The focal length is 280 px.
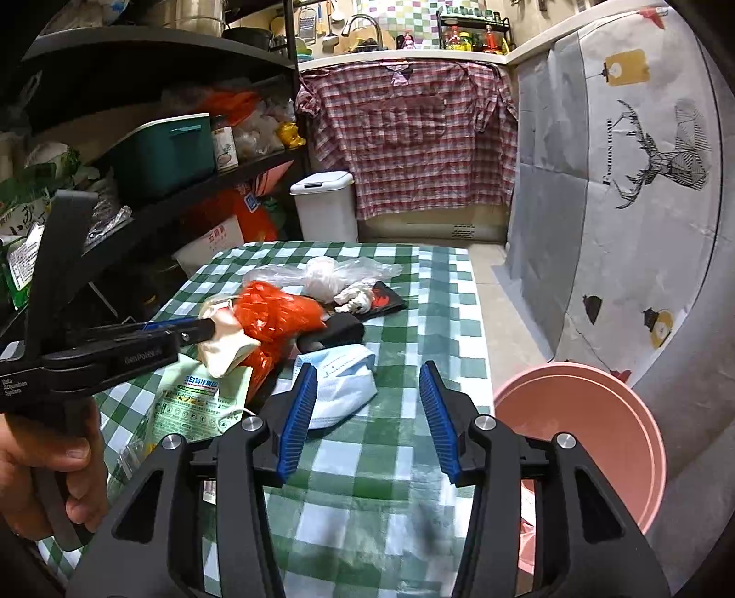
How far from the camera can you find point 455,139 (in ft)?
2.931

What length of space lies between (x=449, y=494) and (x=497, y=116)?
1.110 m

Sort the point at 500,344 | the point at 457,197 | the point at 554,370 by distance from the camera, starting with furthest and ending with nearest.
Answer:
1. the point at 457,197
2. the point at 500,344
3. the point at 554,370

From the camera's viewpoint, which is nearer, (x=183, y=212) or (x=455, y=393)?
(x=455, y=393)

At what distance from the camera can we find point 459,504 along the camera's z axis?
0.150 metres

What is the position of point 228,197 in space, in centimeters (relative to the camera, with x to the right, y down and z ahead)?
(-39.8, -29.9, 69.9)

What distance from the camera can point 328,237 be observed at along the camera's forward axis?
38.86 inches

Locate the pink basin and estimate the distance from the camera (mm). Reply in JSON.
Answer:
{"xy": [597, 414], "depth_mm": 253}

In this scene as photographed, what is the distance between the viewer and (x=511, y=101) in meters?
0.725

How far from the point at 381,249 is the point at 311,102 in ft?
2.564

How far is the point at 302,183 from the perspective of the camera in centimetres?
89.1

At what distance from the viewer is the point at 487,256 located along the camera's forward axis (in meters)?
1.090

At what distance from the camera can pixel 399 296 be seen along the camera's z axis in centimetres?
35.4

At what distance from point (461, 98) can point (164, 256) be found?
1067mm

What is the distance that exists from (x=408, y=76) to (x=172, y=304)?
1.035 metres

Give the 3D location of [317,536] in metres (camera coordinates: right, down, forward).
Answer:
(-0.034, 0.159, 0.140)

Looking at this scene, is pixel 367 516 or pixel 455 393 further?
pixel 367 516

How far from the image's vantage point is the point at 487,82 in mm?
716

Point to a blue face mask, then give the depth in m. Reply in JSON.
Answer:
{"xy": [342, 382], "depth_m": 0.222}
